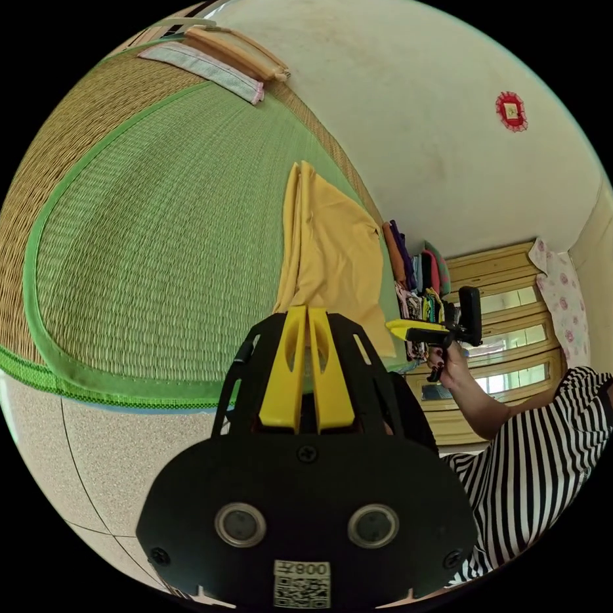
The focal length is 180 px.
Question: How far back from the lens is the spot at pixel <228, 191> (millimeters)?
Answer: ~248 millimeters

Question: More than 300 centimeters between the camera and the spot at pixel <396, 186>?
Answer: no

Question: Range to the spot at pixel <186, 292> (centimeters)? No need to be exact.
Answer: ~18 centimeters

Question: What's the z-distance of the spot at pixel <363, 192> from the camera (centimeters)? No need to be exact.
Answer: ~107 centimeters

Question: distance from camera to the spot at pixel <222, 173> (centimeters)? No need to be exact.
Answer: ~24 centimeters

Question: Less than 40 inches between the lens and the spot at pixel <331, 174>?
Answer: yes

